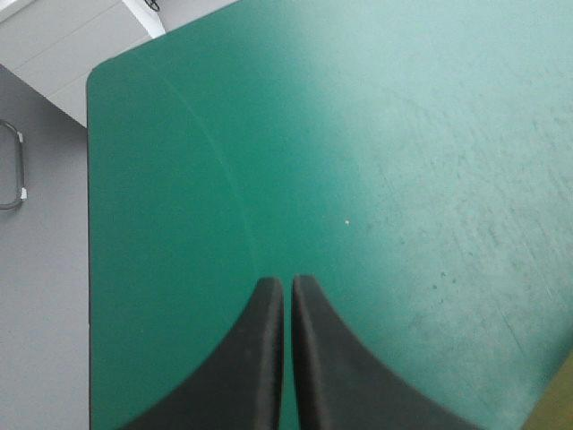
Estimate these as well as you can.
How far back from the lens is the spot at [48, 98]? (Unit: metres) No need to be exact. Answer in JSON.

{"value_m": 1.14}

Between the spot at [493, 235] and the spot at [91, 126], which is further from where the shot was taken? Answer in JSON.

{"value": "spot at [91, 126]"}

Which would the camera see as farther away: the spot at [510, 347] or the spot at [212, 387]? Answer in JSON.

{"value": "spot at [510, 347]"}

Estimate, in the real 3D scene, the distance from the spot at [493, 235] to the spot at [495, 417]. (Unit: metres) No need to be exact. Answer in JSON.

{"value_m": 0.14}

How far from the camera would you say the spot at [480, 312] is? (Unit: metres) No need to be exact. Answer in JSON.

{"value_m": 0.37}

